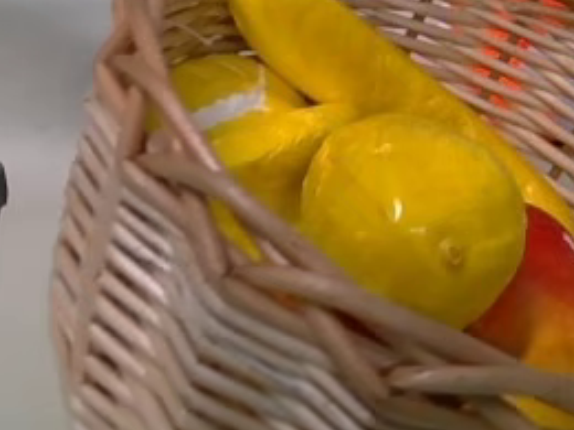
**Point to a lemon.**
413,217

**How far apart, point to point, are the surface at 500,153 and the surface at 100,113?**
0.141 m

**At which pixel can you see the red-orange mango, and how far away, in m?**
546,318, 0.230 m

